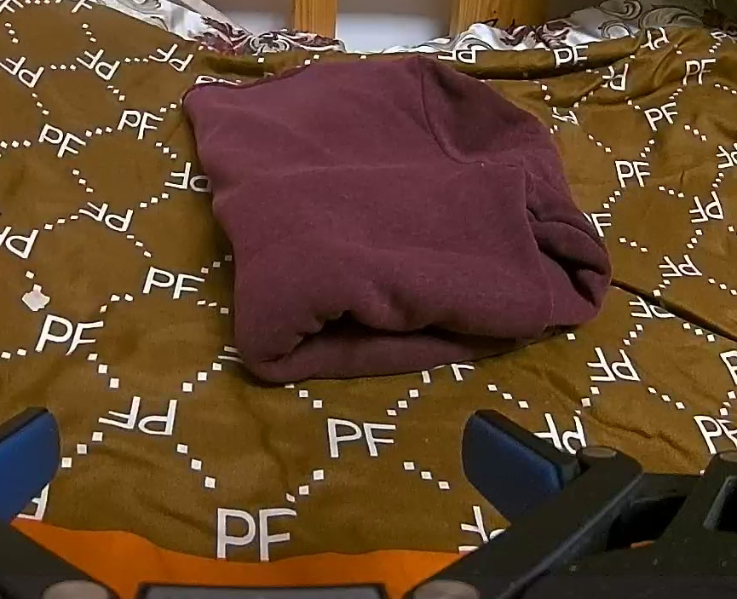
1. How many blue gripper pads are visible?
Two blue pads.
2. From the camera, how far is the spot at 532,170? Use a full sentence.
The distance between the camera and the spot at 532,170 comes out to 39.4 centimeters.
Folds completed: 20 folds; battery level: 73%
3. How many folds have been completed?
20 folds have been completed.
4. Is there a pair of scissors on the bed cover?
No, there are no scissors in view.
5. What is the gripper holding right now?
Nothing.
